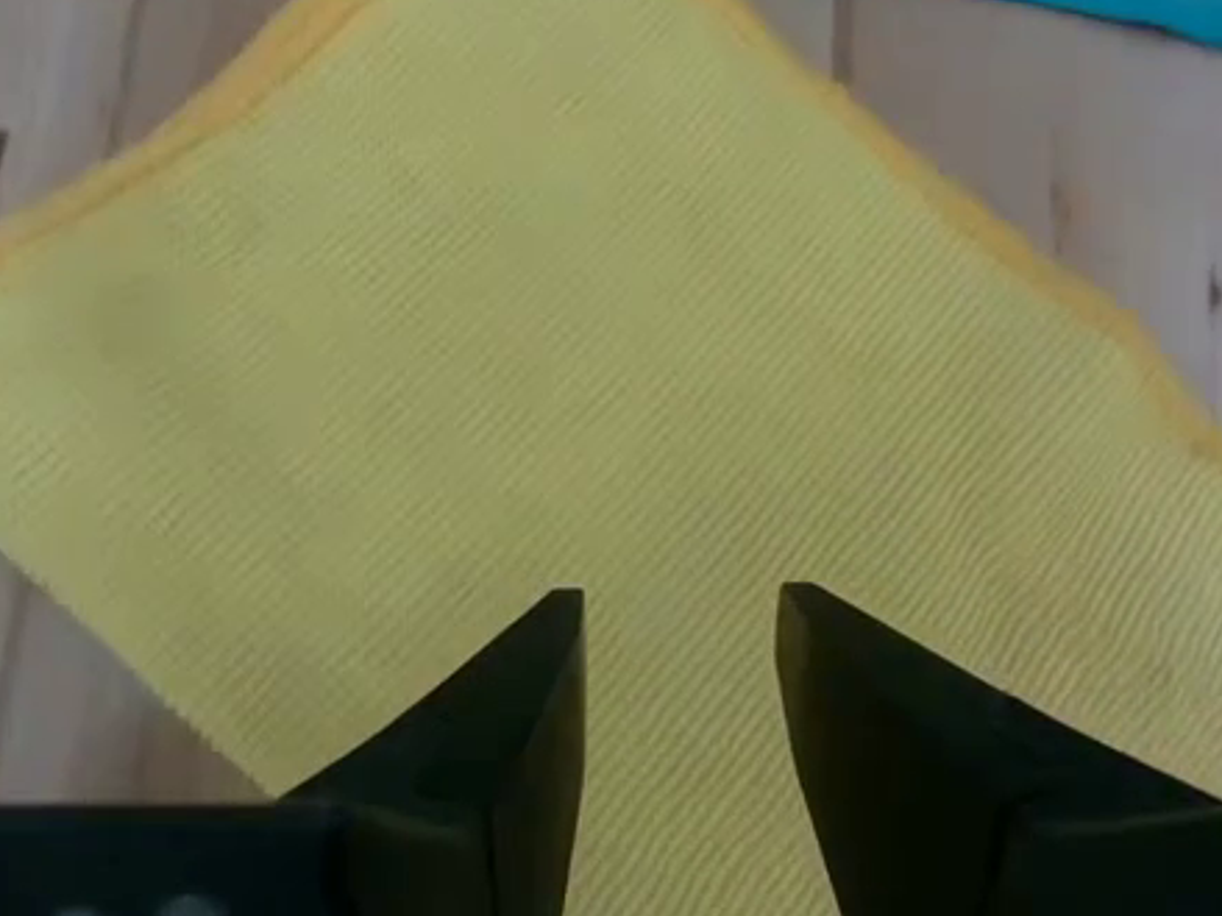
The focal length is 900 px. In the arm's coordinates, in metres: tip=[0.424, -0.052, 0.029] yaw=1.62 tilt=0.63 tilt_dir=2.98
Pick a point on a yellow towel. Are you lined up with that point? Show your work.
Yellow towel: at (521, 310)
Going straight down, the gripper lands at: (632, 645)
Gap right in the picture ≈ -0.018 m
Gap up in the picture ≈ 0.054 m
Picture right, in the arm's axes = (cos(yaw), sin(yaw)) = (cos(1.62), sin(1.62)) = (-0.049, 0.999)
Picture up, in the arm's axes = (-sin(yaw), cos(yaw)) = (-0.999, -0.049)
Move = gap right × picture right + gap up × picture up = -0.018 × (-0.049, 0.999) + 0.054 × (-0.999, -0.049) = (-0.053, -0.021) m
Goal = tip + move = (0.424, -0.052) + (-0.053, -0.021) = (0.371, -0.073) m
Length of the move = √((-0.053)² + (-0.021)²) = 0.057 m
Lined up (within 0.02 m)? 0.057 ≥ 0.02, so no
